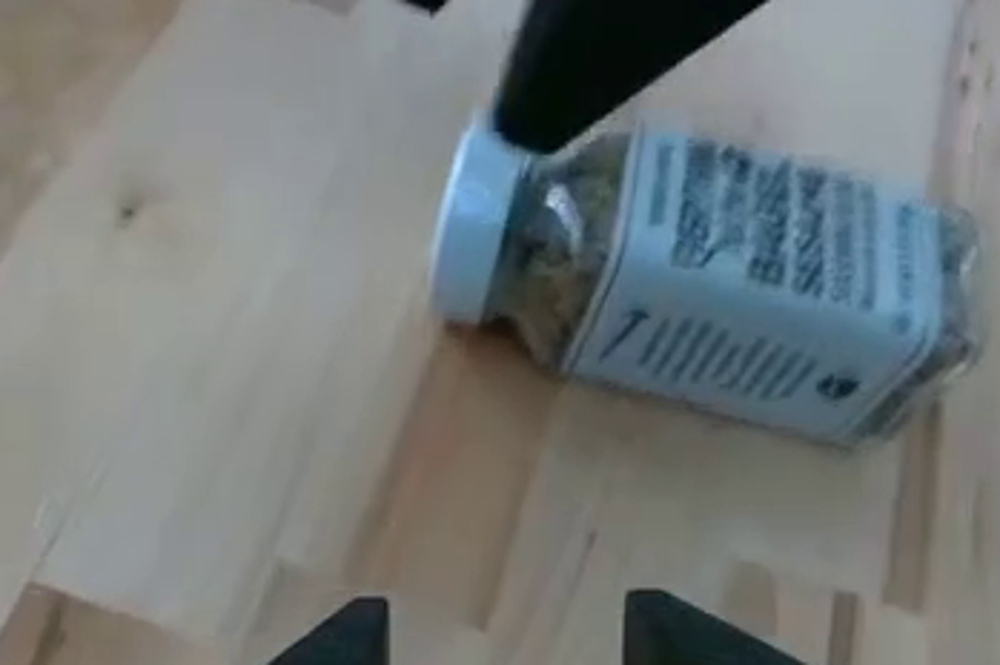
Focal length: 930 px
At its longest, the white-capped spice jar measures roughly 110 mm.
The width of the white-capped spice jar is 53 mm.
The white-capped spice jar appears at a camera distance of 179 mm.
